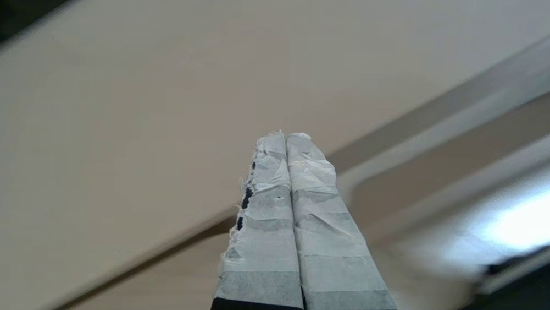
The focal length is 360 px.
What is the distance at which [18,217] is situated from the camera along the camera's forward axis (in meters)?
0.28

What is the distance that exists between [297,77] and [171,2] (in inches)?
5.89

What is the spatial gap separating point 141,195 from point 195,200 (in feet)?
0.15

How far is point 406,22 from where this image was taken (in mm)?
250

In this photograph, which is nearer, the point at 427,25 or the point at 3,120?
the point at 427,25

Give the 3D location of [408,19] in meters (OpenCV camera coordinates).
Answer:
(0.091, -0.092, 0.251)

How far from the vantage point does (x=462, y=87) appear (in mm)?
228

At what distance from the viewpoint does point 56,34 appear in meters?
0.35

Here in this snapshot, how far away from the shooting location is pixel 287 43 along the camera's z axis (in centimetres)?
27.0

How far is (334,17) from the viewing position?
0.27m

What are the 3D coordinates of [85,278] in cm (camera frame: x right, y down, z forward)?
(-13.7, 8.9, 24.6)

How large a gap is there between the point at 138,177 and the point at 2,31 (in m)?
0.27

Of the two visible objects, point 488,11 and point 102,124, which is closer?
point 488,11

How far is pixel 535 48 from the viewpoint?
222 millimetres

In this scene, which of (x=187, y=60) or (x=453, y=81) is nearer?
(x=453, y=81)

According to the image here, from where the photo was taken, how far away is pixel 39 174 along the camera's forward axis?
291 mm

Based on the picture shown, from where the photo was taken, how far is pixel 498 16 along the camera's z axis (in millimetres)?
234

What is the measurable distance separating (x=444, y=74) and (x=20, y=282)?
1.115 feet

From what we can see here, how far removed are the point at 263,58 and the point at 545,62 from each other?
180 millimetres

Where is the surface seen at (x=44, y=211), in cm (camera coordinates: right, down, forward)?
(-18.7, 4.5, 27.6)

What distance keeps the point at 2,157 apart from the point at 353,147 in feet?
1.01
